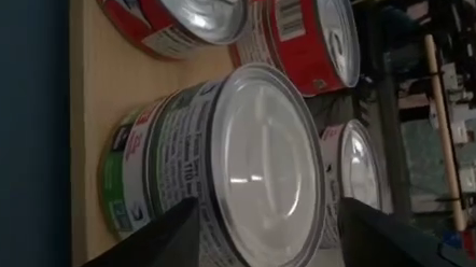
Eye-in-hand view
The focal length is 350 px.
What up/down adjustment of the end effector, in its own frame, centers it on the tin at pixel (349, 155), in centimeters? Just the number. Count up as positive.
-2.0
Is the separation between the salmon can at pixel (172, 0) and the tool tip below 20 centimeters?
yes
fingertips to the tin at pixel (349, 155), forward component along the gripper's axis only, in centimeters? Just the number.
10.4
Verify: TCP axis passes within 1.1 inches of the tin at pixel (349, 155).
no
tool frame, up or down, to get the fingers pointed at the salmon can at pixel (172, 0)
up
